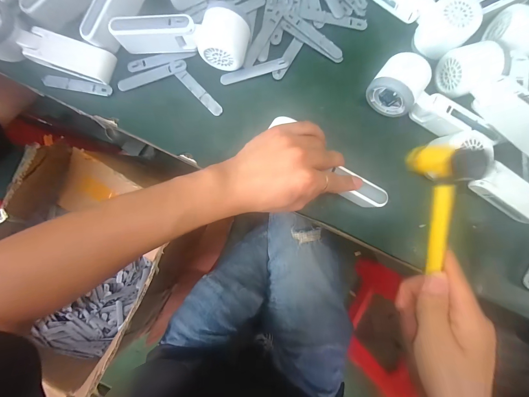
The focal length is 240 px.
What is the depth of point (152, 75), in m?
0.330
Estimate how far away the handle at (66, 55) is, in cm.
31.5
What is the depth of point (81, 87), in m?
0.328
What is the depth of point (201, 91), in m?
0.331
